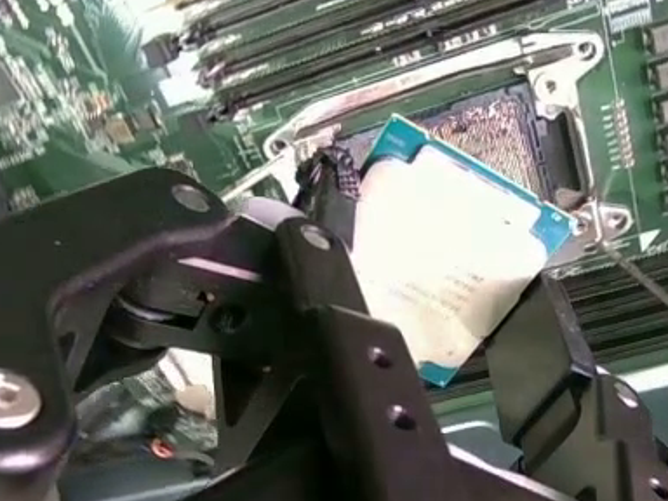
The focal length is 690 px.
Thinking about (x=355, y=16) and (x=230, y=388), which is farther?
(x=355, y=16)

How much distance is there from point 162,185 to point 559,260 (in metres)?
0.153

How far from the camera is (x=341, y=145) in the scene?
21.1 cm

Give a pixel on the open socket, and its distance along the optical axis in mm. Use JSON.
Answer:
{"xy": [501, 126], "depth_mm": 204}

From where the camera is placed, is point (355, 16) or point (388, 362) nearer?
point (388, 362)

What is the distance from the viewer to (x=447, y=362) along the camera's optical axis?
6.44 inches

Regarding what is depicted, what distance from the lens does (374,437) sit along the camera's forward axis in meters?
0.075

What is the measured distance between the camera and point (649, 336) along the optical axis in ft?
0.770

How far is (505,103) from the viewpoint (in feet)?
0.658

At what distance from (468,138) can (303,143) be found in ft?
0.162

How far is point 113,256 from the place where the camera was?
3.61 inches

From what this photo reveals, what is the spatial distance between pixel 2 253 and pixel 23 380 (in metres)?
0.021

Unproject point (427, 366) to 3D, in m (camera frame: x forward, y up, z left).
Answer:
(0.165, -0.028, -0.023)

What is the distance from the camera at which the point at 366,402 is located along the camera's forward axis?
79 millimetres

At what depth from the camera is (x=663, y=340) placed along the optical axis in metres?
0.234

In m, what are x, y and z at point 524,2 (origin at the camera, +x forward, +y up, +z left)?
(0.188, 0.067, -0.052)

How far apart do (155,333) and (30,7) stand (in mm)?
141

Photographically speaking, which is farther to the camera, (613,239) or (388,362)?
(613,239)

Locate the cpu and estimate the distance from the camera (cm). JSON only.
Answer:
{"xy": [446, 249], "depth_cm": 14.8}
